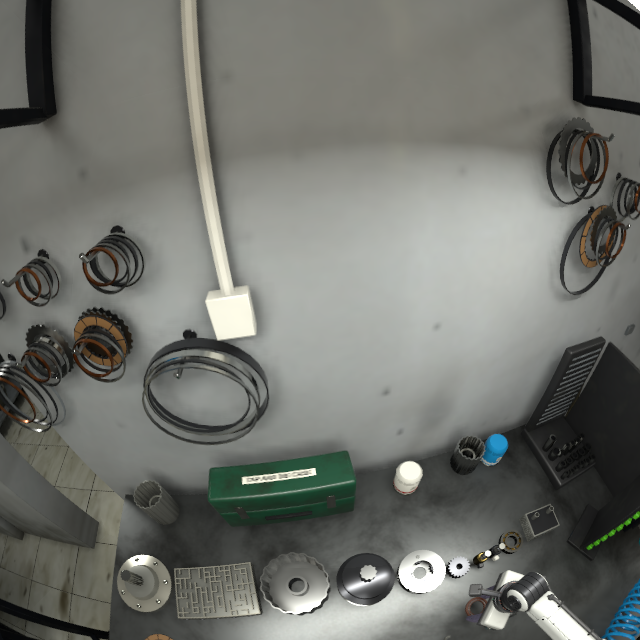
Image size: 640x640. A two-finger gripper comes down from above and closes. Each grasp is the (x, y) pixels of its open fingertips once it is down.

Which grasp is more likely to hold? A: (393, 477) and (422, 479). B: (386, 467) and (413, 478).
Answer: A

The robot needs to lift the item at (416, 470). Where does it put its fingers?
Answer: [[393, 472], [422, 480]]

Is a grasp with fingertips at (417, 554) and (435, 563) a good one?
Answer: No

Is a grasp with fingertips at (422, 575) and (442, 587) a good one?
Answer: Yes

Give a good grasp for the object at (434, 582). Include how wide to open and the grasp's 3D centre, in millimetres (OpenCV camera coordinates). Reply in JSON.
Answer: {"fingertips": [[403, 555], [417, 570]], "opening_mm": 57, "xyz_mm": [232, 626, 625]}

